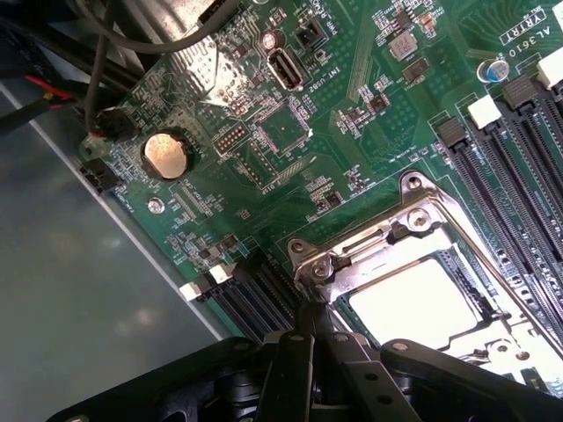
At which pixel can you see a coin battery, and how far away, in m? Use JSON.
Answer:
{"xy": [165, 156], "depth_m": 0.147}

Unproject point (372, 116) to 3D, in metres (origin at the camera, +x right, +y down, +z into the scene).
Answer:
(0.033, -0.036, 0.126)

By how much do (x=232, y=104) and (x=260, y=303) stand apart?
9.3 centimetres

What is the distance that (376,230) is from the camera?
0.450ft

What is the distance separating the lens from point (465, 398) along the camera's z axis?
82 millimetres

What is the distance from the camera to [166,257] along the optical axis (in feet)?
0.574

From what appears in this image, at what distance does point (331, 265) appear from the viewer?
148mm

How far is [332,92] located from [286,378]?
0.315ft

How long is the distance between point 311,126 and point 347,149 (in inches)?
0.65

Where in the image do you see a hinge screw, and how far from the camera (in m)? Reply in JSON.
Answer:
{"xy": [318, 269], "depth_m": 0.151}

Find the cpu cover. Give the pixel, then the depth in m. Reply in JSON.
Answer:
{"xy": [379, 251], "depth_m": 0.140}

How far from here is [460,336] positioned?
146 mm

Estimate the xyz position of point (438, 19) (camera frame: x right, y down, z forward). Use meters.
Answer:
(0.051, -0.063, 0.110)

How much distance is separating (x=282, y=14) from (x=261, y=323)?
13.5 centimetres

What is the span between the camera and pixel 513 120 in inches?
4.36

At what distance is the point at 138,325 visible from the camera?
0.158m

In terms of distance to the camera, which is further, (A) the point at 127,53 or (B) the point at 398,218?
(A) the point at 127,53

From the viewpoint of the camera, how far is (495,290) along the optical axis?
0.455 ft

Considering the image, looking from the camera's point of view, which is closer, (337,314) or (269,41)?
(269,41)
